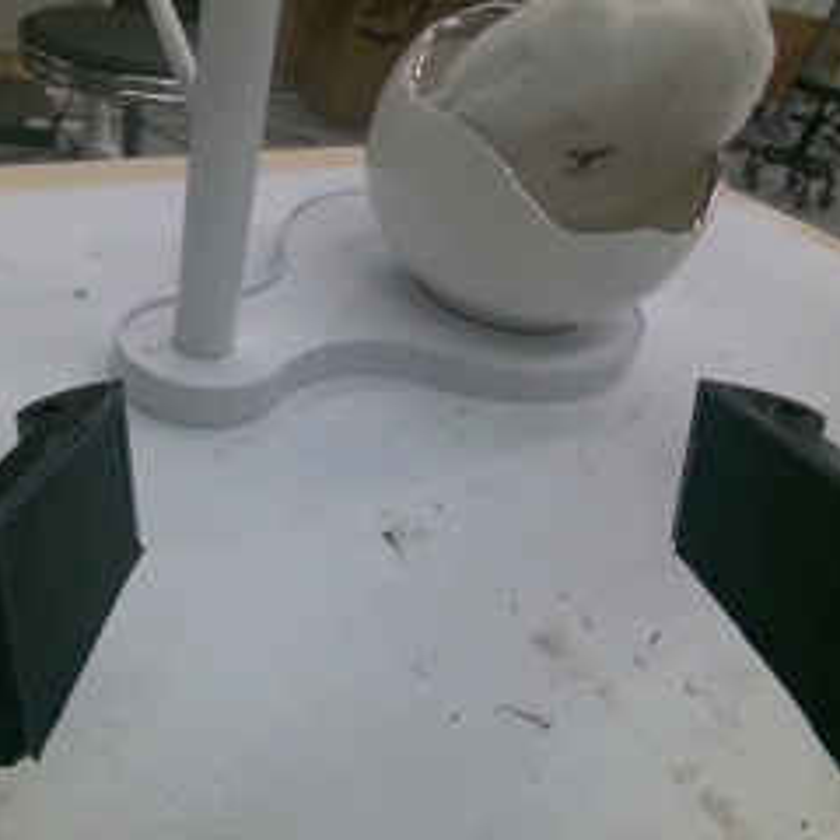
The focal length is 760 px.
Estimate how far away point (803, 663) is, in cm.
8.1
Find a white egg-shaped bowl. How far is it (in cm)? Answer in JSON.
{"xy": [533, 274], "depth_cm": 26.9}
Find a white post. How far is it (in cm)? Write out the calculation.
Position in the image: (232, 134)
Endpoints: (189, 173), (255, 182)
Size in pixels = √((255 - 189)² + (182 - 173)²) = 67 px
Actual size ≈ 1.9 cm
Distance = focal length · actual size / size in pixels = 760 · 1.9 / 67 = 21.6 cm
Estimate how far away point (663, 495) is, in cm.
26.5
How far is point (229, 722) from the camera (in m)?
0.17
